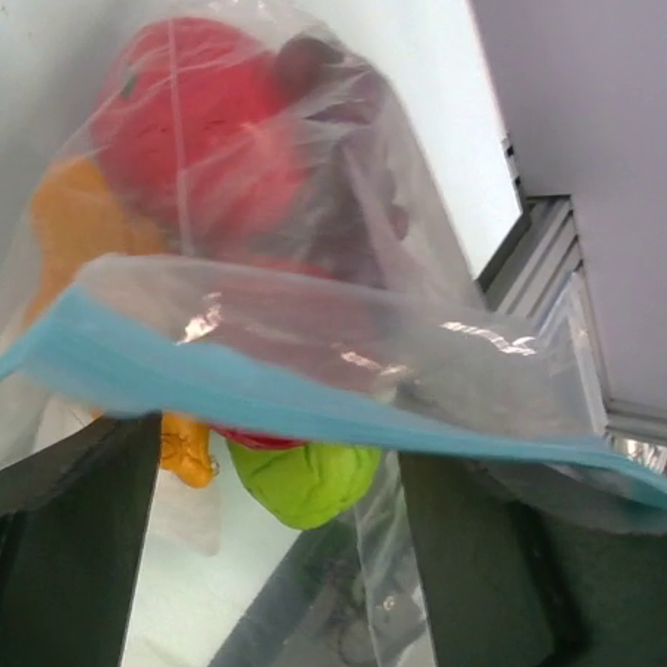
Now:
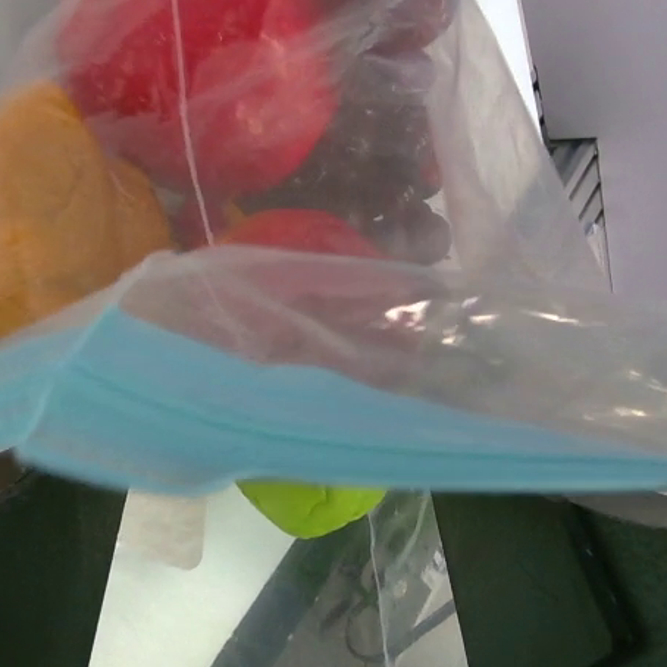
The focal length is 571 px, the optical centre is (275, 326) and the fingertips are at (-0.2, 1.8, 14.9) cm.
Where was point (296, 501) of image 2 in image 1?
[294, 487]
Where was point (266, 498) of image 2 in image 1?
[269, 488]
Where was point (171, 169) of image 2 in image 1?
[172, 219]
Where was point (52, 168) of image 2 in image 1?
[86, 218]
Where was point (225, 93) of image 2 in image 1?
[213, 164]
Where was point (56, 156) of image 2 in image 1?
[89, 210]
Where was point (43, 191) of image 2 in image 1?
[79, 235]
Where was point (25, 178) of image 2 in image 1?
[66, 225]
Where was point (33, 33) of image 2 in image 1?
[80, 129]
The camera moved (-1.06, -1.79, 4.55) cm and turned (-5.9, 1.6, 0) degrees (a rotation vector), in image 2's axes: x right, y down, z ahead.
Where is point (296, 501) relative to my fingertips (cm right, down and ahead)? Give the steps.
In image 1: (294, 487)
Lens distortion: small
Without the rotation = (294, 487) rotated by (5.9, -1.6, 0) degrees = (278, 425)
Shift in y = 425 − 501 = -76 px
Pixels from centre = 425 − 326 = 99 px
Depth = (focal length × move down − pixels from centre × move ahead) ÷ shift = (571 × (-1.79) − 99 × 4.55) ÷ (-76) = (-1022.09 − 450.45) ÷ (-76) = -1472.54 ÷ (-76) = 19.4 cm
Right of the camera = (x − centre x) × depth ÷ focal length = (296 − 275) × 19.4 ÷ 571 = 0.7 cm
Down from the camera = (y − centre y) × depth ÷ focal length = (501 − 326) × 19.4 ÷ 571 = 5.9 cm
From the fingertips = (right, down, depth) − fingertips = (0.7, 5.9, 19.4) − (-0.2, 1.8, 14.9) = (0.9, 4.1, 4.5) cm
Is that point where the fingertips would close? no
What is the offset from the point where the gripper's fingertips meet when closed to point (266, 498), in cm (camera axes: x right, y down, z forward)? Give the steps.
In image 1: (269, 488)
Lens distortion: small
Without the rotation = (269, 488) rotated by (5.9, -1.6, 0) degrees = (253, 426)
Shift in y = 426 − 498 = -72 px
Pixels from centre = 426 − 326 = 100 px
Depth = (focal length × move down − pixels from centre × move ahead) ÷ shift = (571 × (-1.79) − 100 × 4.55) ÷ (-72) = (-1022.09 − 455) ÷ (-72) = -1477.09 ÷ (-72) = 20.5 cm
Right of the camera = (x − centre x) × depth ÷ focal length = (266 − 275) × 20.5 ÷ 571 = -0.3 cm
Down from the camera = (y − centre y) × depth ÷ focal length = (498 − 326) × 20.5 ÷ 571 = 6.2 cm
From the fingertips = (right, down, depth) − fingertips = (-0.3, 6.2, 20.5) − (-0.2, 1.8, 14.9) = (-0.1, 4.4, 5.6) cm
Is that point where the fingertips would close? no
